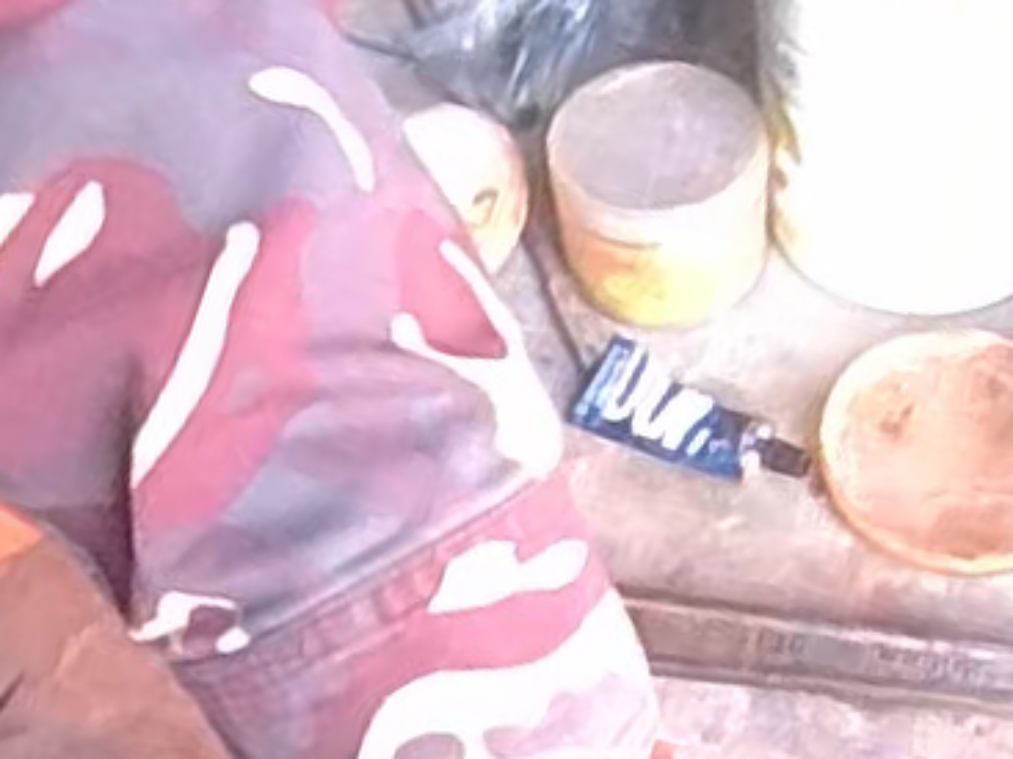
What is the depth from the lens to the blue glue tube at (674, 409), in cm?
62.3
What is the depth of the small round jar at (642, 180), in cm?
65.5
